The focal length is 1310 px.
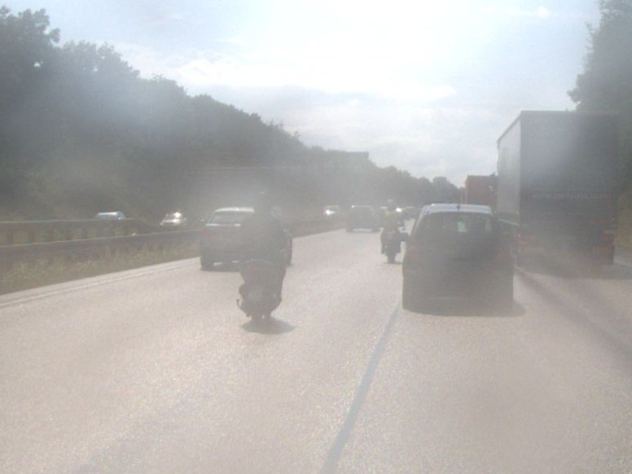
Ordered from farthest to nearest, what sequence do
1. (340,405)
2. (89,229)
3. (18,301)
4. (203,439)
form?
(89,229) > (18,301) > (340,405) > (203,439)

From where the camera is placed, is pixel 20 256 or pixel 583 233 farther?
pixel 583 233

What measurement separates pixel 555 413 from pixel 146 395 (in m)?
3.29

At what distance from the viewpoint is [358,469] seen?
25.2ft

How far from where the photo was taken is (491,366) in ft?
42.2

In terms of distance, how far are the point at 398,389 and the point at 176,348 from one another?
399 cm

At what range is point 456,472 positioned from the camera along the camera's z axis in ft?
25.1

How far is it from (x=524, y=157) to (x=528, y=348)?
19.5 meters

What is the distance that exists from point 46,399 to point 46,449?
223cm

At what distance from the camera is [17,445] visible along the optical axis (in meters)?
8.76

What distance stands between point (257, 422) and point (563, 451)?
2486mm

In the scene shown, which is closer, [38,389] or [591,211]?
[38,389]

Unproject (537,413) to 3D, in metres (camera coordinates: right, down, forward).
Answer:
(1.67, 1.27, 9.84)

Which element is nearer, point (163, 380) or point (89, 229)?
point (163, 380)

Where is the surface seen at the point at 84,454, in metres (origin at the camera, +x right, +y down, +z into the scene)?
(-1.41, 1.27, 8.32)

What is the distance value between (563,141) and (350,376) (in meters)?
22.5

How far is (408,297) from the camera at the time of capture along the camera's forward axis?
65.3 ft

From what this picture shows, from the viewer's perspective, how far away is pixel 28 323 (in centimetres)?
1743

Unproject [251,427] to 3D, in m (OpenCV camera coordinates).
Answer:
(-0.44, 1.25, 9.19)

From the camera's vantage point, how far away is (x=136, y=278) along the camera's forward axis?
28723 millimetres

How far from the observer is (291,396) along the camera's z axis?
10.8 m

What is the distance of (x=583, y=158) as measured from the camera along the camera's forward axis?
109 feet

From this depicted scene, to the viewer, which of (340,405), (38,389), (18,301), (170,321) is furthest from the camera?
(18,301)
